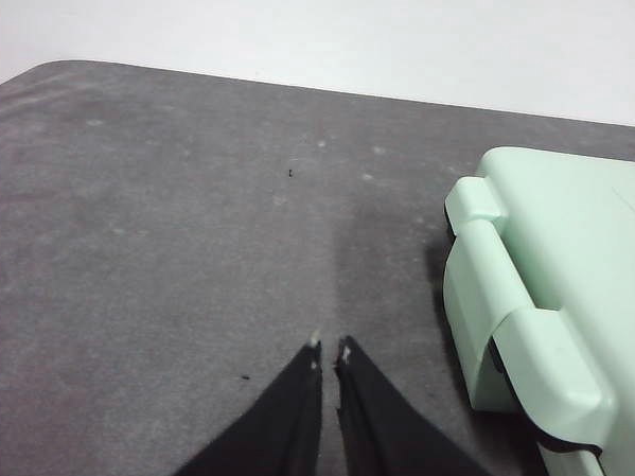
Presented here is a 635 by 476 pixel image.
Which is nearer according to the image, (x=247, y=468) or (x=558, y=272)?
(x=247, y=468)

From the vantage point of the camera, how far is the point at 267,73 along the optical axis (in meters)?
0.685

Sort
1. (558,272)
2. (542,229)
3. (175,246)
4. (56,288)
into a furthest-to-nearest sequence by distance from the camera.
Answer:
(175,246) → (56,288) → (542,229) → (558,272)

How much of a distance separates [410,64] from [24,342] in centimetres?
58.2

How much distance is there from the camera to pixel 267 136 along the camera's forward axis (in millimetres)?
531

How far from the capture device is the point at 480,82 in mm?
684

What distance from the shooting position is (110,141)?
1.567 feet

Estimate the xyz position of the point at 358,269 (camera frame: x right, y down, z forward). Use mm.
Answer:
(30, 23, 348)

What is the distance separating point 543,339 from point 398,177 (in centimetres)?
30.6

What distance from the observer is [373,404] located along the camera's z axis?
0.283ft

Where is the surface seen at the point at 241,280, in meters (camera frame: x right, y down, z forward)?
(-0.051, 0.029, 0.325)

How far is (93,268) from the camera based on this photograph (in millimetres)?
321

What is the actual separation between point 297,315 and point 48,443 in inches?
5.63

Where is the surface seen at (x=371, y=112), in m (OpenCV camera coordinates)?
(0.071, -0.165, 0.633)

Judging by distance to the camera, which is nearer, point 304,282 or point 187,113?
point 304,282

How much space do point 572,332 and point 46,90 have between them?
60.4 cm

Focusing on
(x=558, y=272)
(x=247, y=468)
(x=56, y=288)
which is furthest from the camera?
(x=56, y=288)

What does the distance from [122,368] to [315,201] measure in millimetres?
218

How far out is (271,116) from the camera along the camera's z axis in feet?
1.913

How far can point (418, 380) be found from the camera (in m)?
0.268

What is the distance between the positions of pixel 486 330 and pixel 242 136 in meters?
0.372

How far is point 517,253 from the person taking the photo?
25.0 cm

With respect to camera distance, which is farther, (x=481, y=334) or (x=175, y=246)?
(x=175, y=246)
